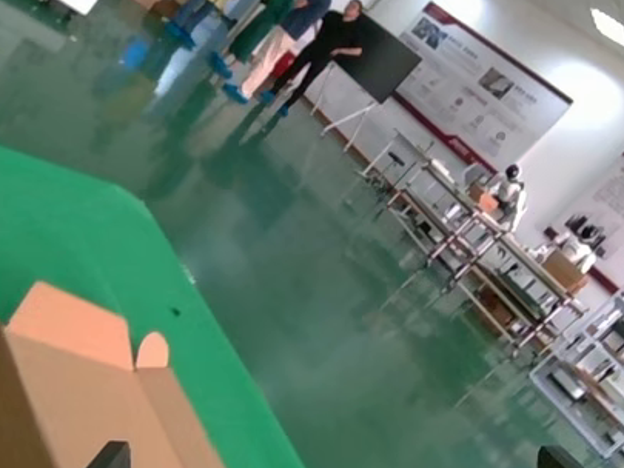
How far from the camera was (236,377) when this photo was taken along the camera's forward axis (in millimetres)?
716

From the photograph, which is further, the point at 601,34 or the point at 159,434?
the point at 601,34

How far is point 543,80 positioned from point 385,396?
430.5 cm

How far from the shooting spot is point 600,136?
552.0 centimetres

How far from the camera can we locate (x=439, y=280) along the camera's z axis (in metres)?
5.401

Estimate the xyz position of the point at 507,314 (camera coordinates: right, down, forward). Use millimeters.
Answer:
(1661, 685, 5130)

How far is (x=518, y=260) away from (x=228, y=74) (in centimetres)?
320.1

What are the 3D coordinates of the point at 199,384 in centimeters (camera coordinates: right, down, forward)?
(-12.2, 16.3, 65.9)

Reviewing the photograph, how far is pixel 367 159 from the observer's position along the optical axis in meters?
6.461

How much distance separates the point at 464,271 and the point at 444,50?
254.1 cm

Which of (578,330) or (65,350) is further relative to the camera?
(578,330)

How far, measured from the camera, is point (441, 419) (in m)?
2.999

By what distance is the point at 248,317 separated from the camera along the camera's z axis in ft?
8.306

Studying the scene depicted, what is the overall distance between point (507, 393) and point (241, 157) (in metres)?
2.410

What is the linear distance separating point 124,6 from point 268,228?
10.330 feet

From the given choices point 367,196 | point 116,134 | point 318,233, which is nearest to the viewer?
point 116,134

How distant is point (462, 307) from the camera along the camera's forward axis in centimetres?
514.6

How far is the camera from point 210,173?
11.882ft

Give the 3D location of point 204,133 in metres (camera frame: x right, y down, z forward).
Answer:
(-0.737, -0.691, 4.120)

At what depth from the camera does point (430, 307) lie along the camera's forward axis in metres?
4.507

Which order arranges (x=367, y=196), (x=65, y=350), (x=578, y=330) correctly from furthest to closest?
1. (x=367, y=196)
2. (x=578, y=330)
3. (x=65, y=350)

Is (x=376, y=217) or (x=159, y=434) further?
(x=376, y=217)

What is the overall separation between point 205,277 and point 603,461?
3171mm
